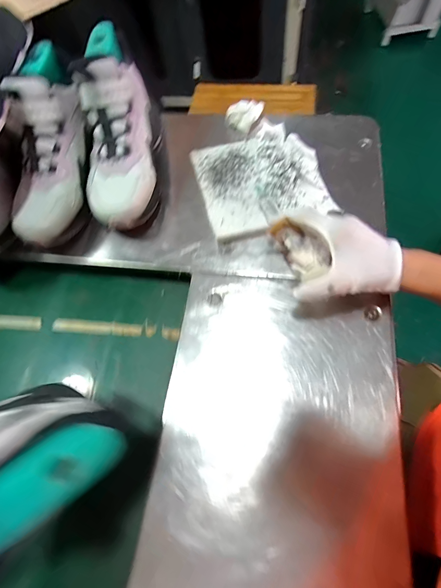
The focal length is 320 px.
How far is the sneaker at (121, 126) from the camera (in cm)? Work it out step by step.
Edges: (104, 20), (131, 230)
True size across the view ≈ 26.8 cm
Size in pixels = √((131 − 104)² + (230 − 20)²) = 212 px
Distance = focal length × true size ÷ size in pixels = 320 × 26.8 ÷ 212 = 40.5 cm
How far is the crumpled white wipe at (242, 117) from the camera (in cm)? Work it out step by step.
Edges: (225, 116), (262, 116)
True size across the view ≈ 5.9 cm
Size in pixels = 262 − 225 = 37 px
Distance = focal length × true size ÷ size in pixels = 320 × 5.9 ÷ 37 = 51.0 cm
